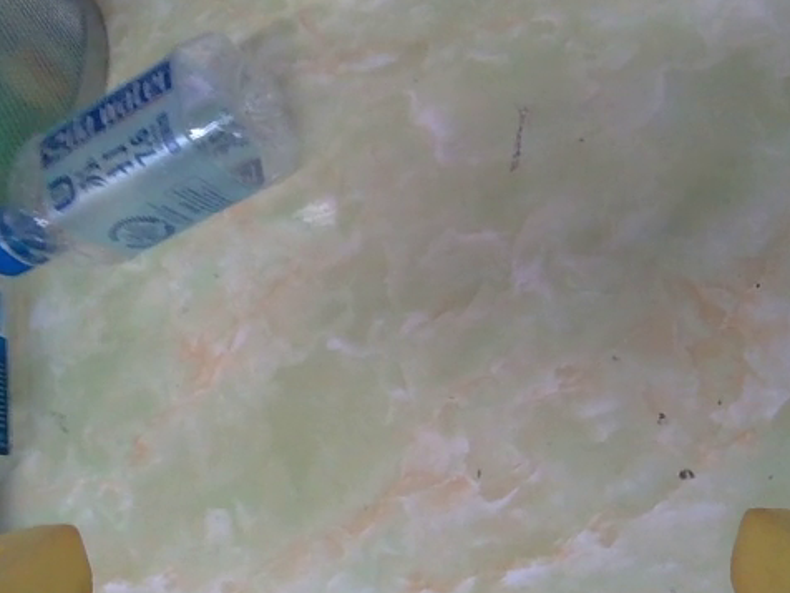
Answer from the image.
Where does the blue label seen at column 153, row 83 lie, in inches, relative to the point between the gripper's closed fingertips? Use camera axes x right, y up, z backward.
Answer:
(-4.0, 4.8, -6.6)
